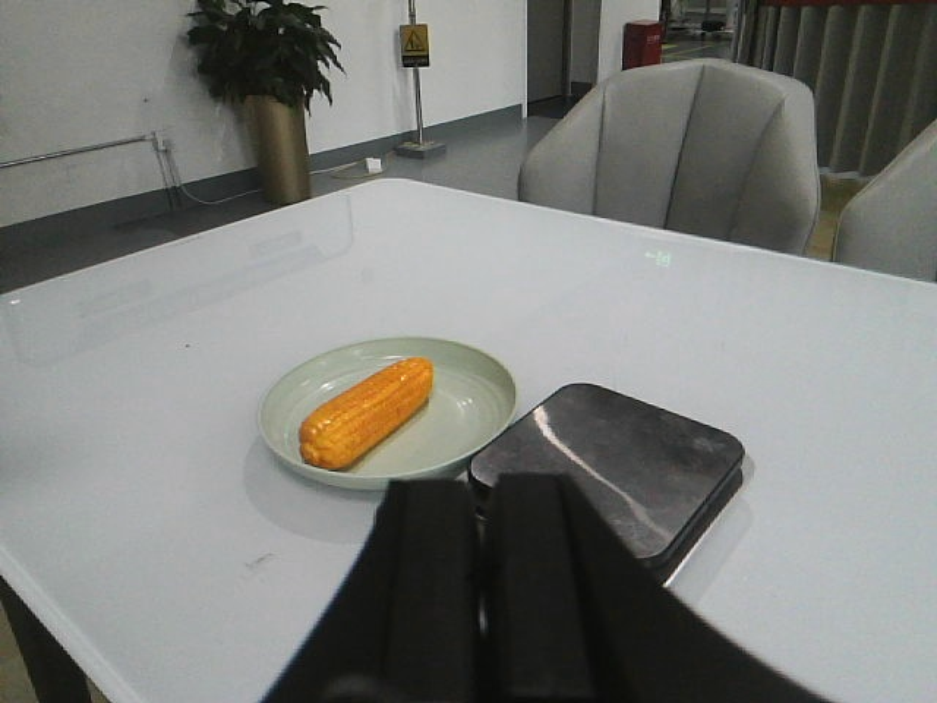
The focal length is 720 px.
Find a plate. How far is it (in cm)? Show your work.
Position in the image: (470, 409)
Edge pixels: (263, 437), (514, 386)
Size in the image = √((514 - 263)² + (437 - 386)²) = 256 px
Physical size ≈ 19.3 cm
Depth = focal length · physical size / size in the image = 720 · 19.3 / 256 = 54.3 cm
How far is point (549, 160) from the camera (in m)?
1.235
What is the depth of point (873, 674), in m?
0.361
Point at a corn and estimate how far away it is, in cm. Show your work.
Position in the image: (346, 425)
Edge pixels: (350, 388), (386, 436)
Size in the image = √((386 - 350)² + (436 - 388)²) = 60 px
Physical size ≈ 4.4 cm
Depth = focal length · physical size / size in the image = 720 · 4.4 / 60 = 52.8 cm
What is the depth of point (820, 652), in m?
0.373
